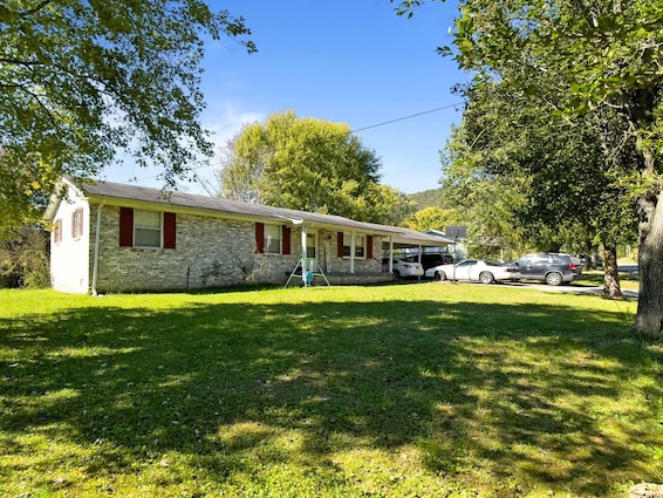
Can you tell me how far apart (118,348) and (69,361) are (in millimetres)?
708

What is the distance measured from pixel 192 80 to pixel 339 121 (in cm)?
2963

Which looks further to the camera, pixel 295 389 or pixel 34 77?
pixel 34 77

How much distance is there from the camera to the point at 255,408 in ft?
11.5

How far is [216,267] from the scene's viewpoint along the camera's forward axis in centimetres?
1491

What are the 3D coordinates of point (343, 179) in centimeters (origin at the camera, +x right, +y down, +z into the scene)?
(103, -597, 3508)

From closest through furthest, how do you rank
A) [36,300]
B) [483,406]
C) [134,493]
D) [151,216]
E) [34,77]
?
[134,493] < [483,406] < [34,77] < [36,300] < [151,216]

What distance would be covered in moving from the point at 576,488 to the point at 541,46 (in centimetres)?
324

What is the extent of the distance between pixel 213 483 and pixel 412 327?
5.16m

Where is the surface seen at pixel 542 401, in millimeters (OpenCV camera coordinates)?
(2064, 1493, 3932)

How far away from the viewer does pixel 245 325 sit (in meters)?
7.10

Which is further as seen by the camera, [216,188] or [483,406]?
[216,188]

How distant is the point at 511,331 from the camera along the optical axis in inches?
276

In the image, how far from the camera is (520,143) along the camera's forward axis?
945cm

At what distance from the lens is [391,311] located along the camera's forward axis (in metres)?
9.07

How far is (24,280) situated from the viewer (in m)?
18.0

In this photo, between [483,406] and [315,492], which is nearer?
[315,492]

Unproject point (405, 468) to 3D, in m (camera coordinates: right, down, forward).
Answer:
(0.50, 1.49, 2.70)

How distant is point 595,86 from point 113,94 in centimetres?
681

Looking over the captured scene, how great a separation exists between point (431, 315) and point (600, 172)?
4617 mm

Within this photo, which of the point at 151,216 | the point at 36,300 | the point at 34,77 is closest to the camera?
the point at 34,77

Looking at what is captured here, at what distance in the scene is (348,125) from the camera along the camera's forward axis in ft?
118

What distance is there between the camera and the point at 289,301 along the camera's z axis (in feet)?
34.3
